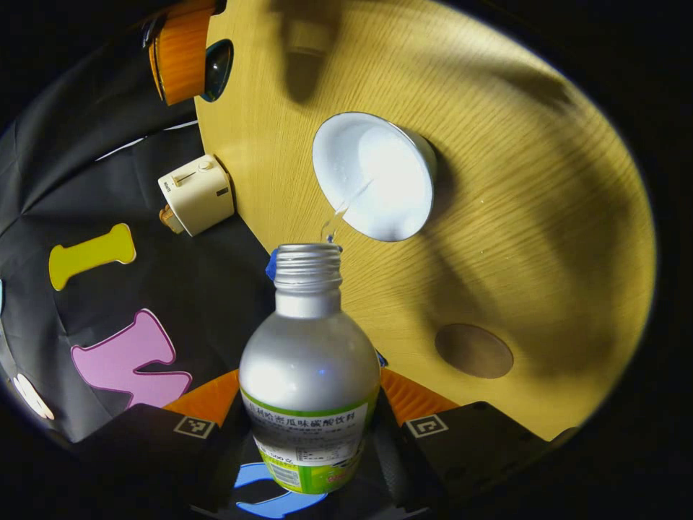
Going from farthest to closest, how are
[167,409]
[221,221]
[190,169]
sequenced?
[221,221] > [190,169] > [167,409]

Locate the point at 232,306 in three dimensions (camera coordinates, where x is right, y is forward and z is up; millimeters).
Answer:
(-236, 432, -112)

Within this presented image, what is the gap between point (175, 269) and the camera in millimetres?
412

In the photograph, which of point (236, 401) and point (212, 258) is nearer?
point (236, 401)

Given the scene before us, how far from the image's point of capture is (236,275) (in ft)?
1.52

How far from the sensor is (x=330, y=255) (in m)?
0.09

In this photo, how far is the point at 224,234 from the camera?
0.49m

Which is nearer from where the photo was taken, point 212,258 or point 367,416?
point 367,416

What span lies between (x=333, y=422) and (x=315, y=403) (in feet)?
0.05

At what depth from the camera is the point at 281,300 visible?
89 millimetres

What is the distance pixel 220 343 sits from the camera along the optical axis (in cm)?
38.6

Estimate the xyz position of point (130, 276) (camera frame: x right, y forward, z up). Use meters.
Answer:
(-0.485, 0.351, -0.041)

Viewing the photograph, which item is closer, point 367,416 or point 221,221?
point 367,416

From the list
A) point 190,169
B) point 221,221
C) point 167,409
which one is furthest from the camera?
point 221,221

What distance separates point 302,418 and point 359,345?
0.136ft

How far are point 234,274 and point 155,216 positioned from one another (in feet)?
0.86

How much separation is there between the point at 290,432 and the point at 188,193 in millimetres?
461

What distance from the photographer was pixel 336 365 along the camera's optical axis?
3.04 inches

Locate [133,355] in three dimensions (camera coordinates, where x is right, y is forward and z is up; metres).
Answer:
(-0.398, 0.262, -0.214)

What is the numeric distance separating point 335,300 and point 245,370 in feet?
0.17

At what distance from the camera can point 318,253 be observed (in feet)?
0.29

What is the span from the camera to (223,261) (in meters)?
0.46

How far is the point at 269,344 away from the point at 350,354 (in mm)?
32
